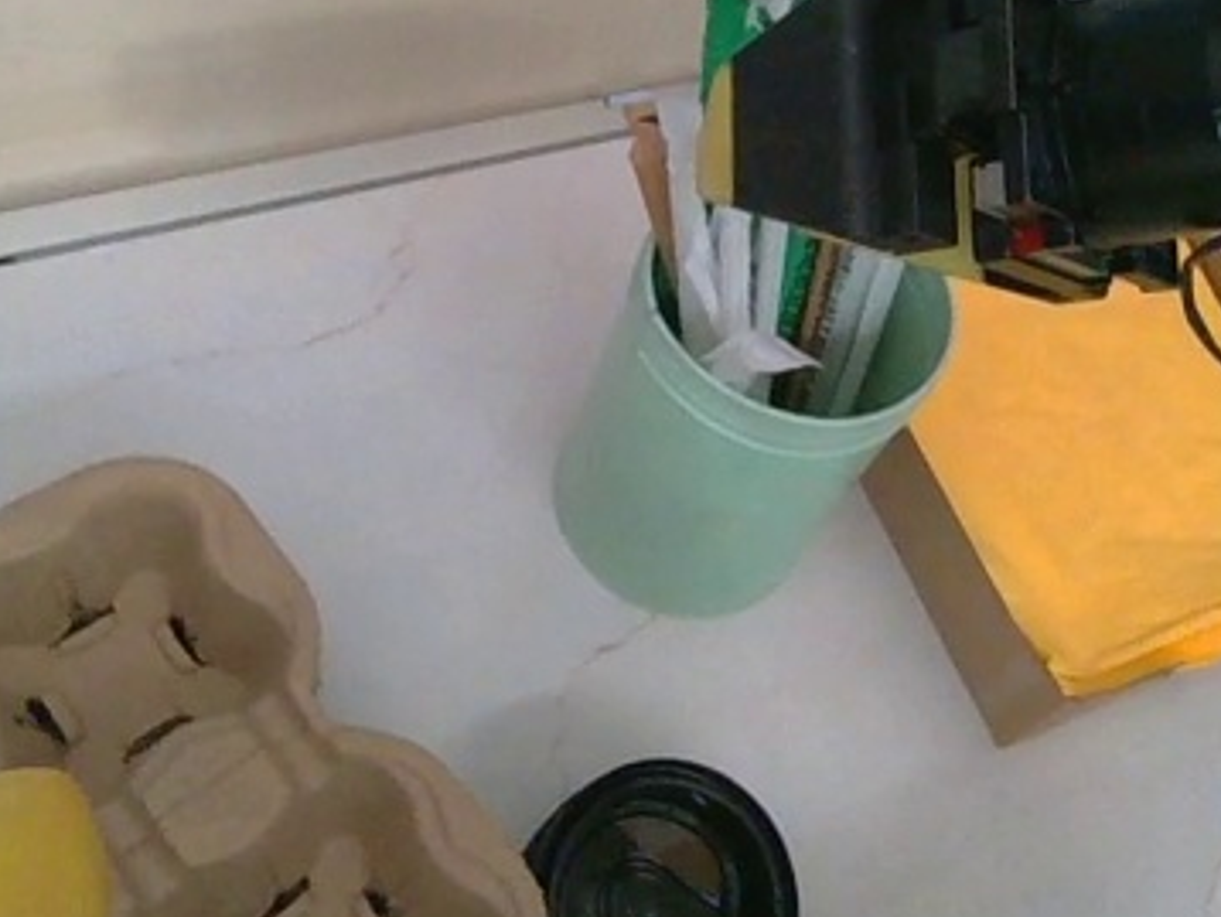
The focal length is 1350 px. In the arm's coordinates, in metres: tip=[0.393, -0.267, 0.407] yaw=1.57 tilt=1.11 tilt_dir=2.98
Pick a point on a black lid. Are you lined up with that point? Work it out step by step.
Black lid: pixel (659, 867)
Going straight down, the gripper lands: below the picture
Gap right in the picture ≈ 0.075 m
Gap up in the picture ≈ 0.094 m
Picture right, in the arm's axes = (cos(yaw), sin(yaw)) = (cos(1.57), sin(1.57)) = (0.001, 1.000)
Picture up, in the arm's axes = (-sin(yaw), cos(yaw)) = (-1.000, 0.001)
Move = gap right · picture right + gap up · picture up = 0.075 · (0.001, 1.000) + 0.094 · (-1.000, 0.001) = (-0.094, 0.075) m
Goal = tip + move = (0.393, -0.267) + (-0.094, 0.075) = (0.299, -0.192) m
Distance to move = √((-0.094)² + 0.075²) = 0.120 m
Lined up (within 0.02 m)? 0.120 ≥ 0.02, so no
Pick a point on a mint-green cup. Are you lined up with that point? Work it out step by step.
Mint-green cup: pixel (697, 492)
Going straight down, the gripper lands: below the picture
Gap right in the picture ≈ 0.068 m
Gap up in the picture ≈ 0.196 m
Picture right, in the arm's axes = (cos(yaw), sin(yaw)) = (cos(1.57), sin(1.57)) = (0.001, 1.000)
Picture up, in the arm's axes = (-sin(yaw), cos(yaw)) = (-1.000, 0.001)
Move = gap right · picture right + gap up · picture up = 0.068 · (0.001, 1.000) + 0.196 · (-1.000, 0.001) = (-0.196, 0.068) m
Goal = tip + move = (0.393, -0.267) + (-0.196, 0.068) = (0.197, -0.199) m
Distance to move = √((-0.196)² + 0.068²) = 0.207 m
Lined up (within 0.02 m)? 0.207 ≥ 0.02, so no
